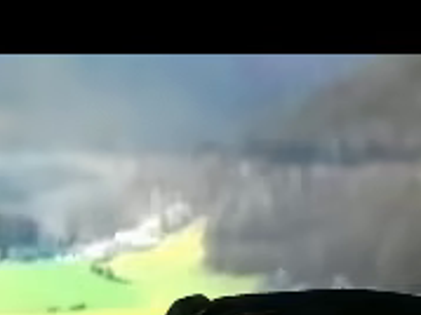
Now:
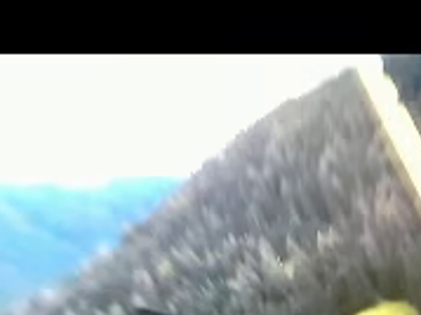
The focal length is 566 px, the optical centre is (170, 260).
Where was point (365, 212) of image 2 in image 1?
out of view
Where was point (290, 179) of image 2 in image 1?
out of view
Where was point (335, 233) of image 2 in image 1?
out of view
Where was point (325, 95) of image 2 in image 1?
out of view
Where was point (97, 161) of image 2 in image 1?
out of view
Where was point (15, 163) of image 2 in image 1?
out of view
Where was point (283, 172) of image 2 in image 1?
out of view
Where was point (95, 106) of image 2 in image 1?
out of view
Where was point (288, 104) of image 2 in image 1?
out of view
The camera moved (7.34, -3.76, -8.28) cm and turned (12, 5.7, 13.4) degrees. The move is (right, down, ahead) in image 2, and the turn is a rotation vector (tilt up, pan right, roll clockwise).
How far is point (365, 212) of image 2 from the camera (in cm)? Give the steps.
Match in image 1: out of view, so can't triangulate
Depth ≈ 52.0 cm
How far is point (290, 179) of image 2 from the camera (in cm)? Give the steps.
Match in image 1: out of view, so can't triangulate
Depth ≈ 51.8 cm
